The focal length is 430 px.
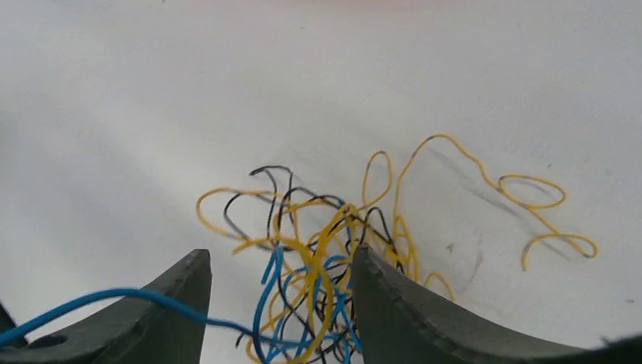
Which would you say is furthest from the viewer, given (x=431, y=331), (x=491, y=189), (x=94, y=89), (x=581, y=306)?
(x=94, y=89)

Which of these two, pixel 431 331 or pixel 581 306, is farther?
pixel 581 306

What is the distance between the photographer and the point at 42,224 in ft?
1.06

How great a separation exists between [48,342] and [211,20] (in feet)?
1.05

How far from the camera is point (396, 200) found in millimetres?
264

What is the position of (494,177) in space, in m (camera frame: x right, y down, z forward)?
(0.098, -0.002, 0.255)

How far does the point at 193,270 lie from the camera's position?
0.377ft

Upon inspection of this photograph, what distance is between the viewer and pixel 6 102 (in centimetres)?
37.5

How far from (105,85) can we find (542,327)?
0.36 meters

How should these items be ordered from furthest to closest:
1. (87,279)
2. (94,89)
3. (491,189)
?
1. (94,89)
2. (87,279)
3. (491,189)

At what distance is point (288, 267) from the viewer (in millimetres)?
265

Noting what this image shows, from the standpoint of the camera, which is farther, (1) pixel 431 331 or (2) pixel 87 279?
(2) pixel 87 279

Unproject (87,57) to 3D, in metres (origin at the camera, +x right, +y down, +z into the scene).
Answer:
(-0.205, -0.109, 0.366)

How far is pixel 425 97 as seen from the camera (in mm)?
280

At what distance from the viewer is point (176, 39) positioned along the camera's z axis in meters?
0.35

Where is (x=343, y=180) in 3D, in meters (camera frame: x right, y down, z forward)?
(0.014, -0.001, 0.275)

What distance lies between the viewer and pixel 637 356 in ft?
0.11

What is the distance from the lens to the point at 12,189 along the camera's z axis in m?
0.34

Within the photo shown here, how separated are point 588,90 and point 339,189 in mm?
151

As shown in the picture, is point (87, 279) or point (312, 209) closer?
point (312, 209)

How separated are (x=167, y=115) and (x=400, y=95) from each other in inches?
6.83

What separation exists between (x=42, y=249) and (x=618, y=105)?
39.6 centimetres

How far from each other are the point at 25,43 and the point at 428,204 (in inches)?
15.68
